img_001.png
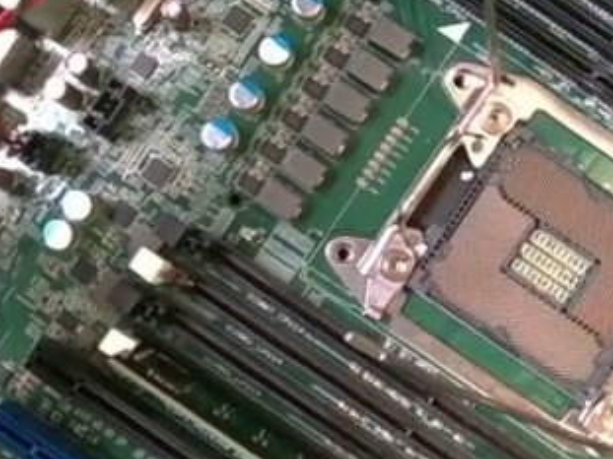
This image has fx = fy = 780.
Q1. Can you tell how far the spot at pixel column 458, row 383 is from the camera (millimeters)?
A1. 208 mm.

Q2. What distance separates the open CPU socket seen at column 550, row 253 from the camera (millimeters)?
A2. 207 mm.

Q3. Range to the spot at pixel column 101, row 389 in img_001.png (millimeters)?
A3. 200 mm.

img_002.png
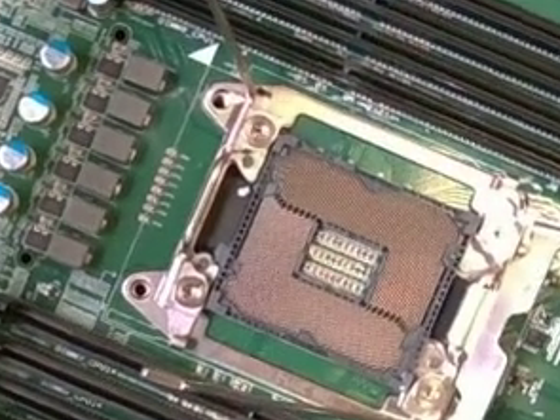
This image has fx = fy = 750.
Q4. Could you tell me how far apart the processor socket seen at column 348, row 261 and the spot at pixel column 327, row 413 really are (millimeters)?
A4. 42 mm.

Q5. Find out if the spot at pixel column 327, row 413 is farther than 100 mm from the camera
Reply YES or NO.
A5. YES.

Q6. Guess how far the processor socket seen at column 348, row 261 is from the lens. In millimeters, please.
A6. 210 mm.

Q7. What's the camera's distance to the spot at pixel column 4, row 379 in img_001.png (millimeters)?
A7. 212 mm.

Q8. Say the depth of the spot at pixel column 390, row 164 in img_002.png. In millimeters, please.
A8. 214 mm.

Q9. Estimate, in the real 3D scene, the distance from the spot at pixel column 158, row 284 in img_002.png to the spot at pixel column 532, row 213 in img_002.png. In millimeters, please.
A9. 104 mm.

